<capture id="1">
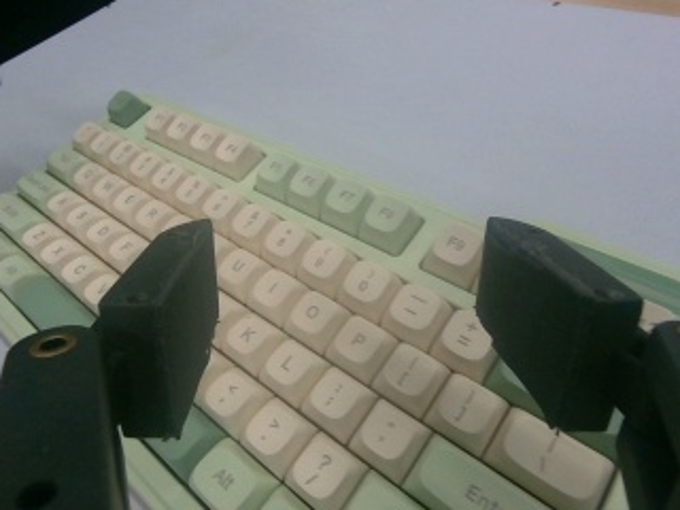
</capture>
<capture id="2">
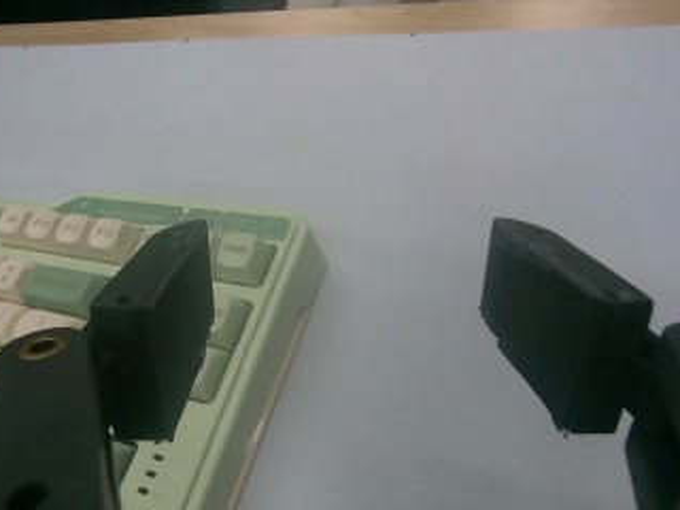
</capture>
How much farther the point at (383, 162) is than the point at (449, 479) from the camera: 4.1 in.
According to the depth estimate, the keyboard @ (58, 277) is 7.2 in from the camera.
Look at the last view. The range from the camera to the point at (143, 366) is 2.7 in.
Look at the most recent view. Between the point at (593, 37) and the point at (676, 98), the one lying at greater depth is the point at (593, 37).
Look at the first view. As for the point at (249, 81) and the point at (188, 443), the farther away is the point at (249, 81).
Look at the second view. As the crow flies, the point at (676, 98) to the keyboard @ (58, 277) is 12.5 in.
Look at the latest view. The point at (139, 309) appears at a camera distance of 2.7 in.
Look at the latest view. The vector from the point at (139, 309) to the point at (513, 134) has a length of 9.3 in.
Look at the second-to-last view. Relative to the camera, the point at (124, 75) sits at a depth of 14.0 in.
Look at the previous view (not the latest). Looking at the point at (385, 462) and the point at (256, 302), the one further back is the point at (256, 302).
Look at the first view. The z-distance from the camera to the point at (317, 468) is 5.0 in.
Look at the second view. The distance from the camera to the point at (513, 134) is 10.0 in.
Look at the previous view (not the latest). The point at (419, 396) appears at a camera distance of 5.3 in.
